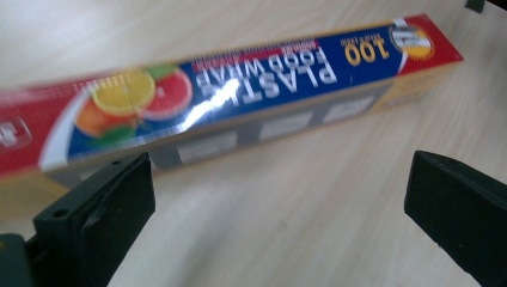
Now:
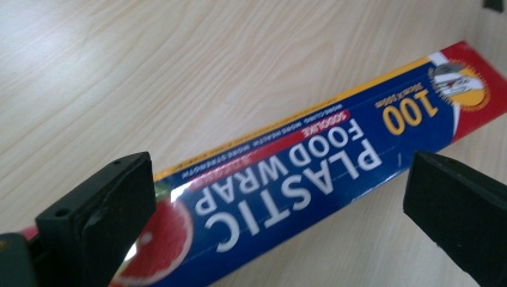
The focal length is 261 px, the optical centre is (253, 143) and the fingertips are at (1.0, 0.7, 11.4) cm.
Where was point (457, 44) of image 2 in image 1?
[419, 13]
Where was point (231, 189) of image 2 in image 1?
[222, 72]
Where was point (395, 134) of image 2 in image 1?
[352, 65]
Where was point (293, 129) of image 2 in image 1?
[274, 46]
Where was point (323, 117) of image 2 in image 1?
[298, 42]
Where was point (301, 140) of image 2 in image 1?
[278, 53]
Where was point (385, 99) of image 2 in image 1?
[348, 39]
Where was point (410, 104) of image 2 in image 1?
[368, 46]
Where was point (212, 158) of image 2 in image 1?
[212, 55]
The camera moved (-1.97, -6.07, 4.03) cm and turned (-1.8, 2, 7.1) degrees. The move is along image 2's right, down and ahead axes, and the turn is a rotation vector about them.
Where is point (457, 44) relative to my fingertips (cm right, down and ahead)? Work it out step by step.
Match in image 1: (419, 13)
Lens distortion: small
With the camera's turn undone = (419, 13) rotated by (1.8, -2, -7.1) degrees = (392, -14)
Shift in x = 392 - 457 = -65 px
Pixels from centre = 392 - 253 = 139 px
Depth = (focal length * move right - pixels from centre * move ahead) / shift = (261 * (-1.97) - 139 * 4.03) / (-65) = (-514.17 - 560.17) / (-65) = -1074.34 / (-65) = 16.5 cm
Right of the camera ~ 13.1 cm
Down from the camera ~ -6.3 cm
Offset = (right, down, depth) - fingertips = (13.1, -6.3, 16.5) - (1.0, 0.7, 11.4) = (12.1, -7.0, 5.1) cm
Would the fingertips close on that exact spot? no
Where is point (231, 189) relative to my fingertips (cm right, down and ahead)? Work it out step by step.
Match in image 1: (222, 72)
Lens distortion: small
With the camera's turn undone = (222, 72) rotated by (1.8, -2, -7.1) degrees = (203, 68)
Shift in y = 68 - 189 = -121 px
Pixels from centre = 68 - 143 = -75 px
Depth = (focal length * move down - pixels from centre * move ahead) / shift = (261 * (-6.07) - (-75) * 4.03) / (-121) = (-1584.27 - (-302.25)) / (-121) = -1282.02 / (-121) = 10.6 cm
Right of the camera = (x - centre x) * depth / focal length = (231 - 253) * 10.6 / 261 = -0.9 cm
Down from the camera = (y - centre y) * depth / focal length = (189 - 143) * 10.6 / 261 = 1.9 cm
Offset = (right, down, depth) - fingertips = (-0.9, 1.9, 10.6) - (1.0, 0.7, 11.4) = (-1.9, 1.2, -0.8) cm
Would the fingertips close on that exact spot? yes
